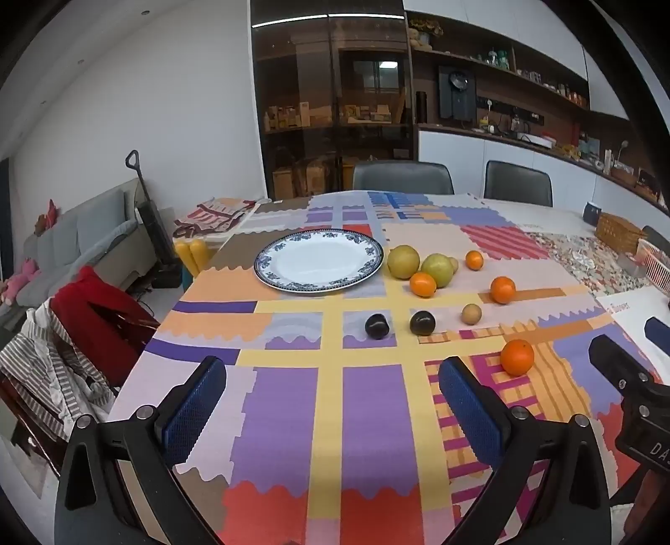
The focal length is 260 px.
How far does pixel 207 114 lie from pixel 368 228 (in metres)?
1.613

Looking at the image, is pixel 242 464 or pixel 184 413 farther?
pixel 242 464

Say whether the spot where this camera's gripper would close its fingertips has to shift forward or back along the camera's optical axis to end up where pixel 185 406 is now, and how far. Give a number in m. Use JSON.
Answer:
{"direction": "back", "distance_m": 0.061}

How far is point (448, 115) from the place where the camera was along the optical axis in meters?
1.266

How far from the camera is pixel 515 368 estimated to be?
0.206m

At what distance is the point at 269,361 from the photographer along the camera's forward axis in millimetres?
266

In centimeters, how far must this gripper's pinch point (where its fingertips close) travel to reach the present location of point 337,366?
13.6

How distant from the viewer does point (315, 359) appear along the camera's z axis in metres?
0.267

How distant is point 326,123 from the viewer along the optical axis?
1.206 metres

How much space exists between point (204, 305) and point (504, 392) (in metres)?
0.403

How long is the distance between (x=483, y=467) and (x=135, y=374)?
15.07 inches

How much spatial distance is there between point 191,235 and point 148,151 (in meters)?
1.034

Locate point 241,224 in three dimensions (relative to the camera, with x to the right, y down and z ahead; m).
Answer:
(-0.241, -0.163, 0.645)

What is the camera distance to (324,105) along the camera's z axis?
45.49 inches

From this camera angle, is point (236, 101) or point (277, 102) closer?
point (277, 102)

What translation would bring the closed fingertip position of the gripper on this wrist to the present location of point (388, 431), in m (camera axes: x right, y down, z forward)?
(0.049, 0.091, 0.062)

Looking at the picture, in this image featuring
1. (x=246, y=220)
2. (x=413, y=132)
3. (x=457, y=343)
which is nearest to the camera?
(x=457, y=343)

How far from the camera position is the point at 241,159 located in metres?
1.546

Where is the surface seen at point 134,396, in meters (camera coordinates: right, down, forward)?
(-0.228, 0.128, 0.212)

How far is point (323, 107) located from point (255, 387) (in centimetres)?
141.9

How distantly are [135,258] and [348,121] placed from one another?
71.41 inches

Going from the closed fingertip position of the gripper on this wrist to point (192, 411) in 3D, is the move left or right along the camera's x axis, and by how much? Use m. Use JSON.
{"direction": "left", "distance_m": 0.049}

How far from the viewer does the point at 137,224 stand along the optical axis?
5.120 ft

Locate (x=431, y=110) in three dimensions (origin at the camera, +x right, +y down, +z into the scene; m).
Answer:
(0.652, -1.149, 1.313)

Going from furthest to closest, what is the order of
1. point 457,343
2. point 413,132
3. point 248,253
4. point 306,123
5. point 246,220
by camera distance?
point 306,123 > point 413,132 > point 246,220 > point 248,253 > point 457,343

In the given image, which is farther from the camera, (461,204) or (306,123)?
(306,123)

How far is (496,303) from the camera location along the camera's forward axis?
315 millimetres
